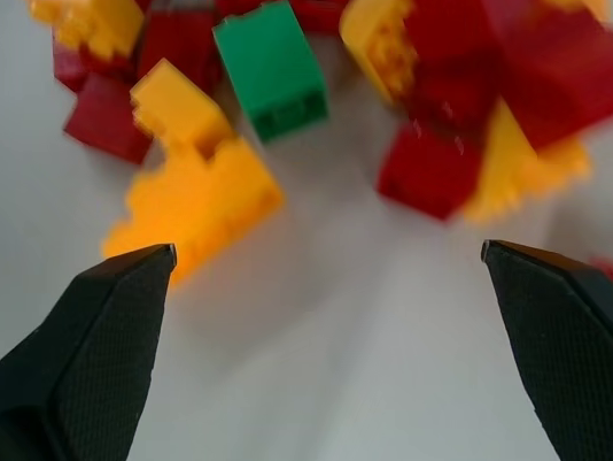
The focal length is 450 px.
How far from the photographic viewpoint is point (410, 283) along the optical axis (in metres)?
0.159

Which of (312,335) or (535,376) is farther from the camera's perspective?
(312,335)

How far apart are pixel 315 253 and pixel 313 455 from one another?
6.8 centimetres

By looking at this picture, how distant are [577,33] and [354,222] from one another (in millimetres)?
89

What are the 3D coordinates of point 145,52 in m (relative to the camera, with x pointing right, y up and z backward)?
(-0.062, 0.069, -0.172)

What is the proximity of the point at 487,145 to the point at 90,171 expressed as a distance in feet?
0.488

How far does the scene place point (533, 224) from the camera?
15.6 centimetres

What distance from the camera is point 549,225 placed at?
0.155m

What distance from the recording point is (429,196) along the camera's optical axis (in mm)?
147

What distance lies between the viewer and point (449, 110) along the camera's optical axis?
147 millimetres

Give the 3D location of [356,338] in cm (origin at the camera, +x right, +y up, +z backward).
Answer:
(1.7, -3.7, -15.7)

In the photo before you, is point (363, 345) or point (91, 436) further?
point (363, 345)

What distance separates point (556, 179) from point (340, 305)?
0.082m

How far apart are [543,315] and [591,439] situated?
0.066ft

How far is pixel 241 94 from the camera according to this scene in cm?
14.9

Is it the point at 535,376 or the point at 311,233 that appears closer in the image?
the point at 535,376

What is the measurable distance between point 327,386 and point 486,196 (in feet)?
0.268

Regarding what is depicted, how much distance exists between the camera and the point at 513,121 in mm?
138

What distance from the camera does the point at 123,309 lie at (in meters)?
0.075

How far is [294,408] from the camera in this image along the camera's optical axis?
154 millimetres

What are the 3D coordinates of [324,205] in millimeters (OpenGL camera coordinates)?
(7, 9, -168)
